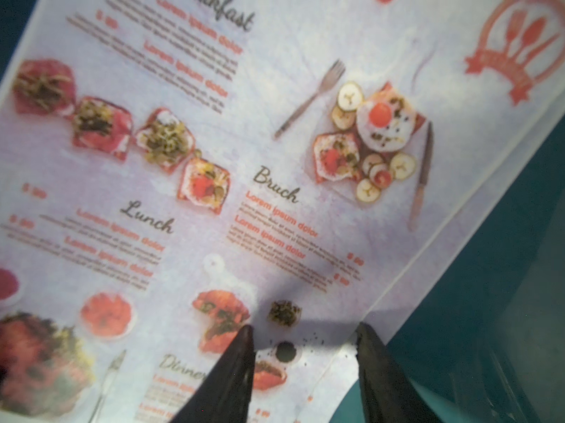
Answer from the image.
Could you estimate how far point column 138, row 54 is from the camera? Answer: 6.8 cm
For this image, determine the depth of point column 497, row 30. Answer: 5.7 cm
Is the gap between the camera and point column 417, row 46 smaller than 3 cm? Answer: nope
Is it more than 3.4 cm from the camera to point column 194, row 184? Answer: yep
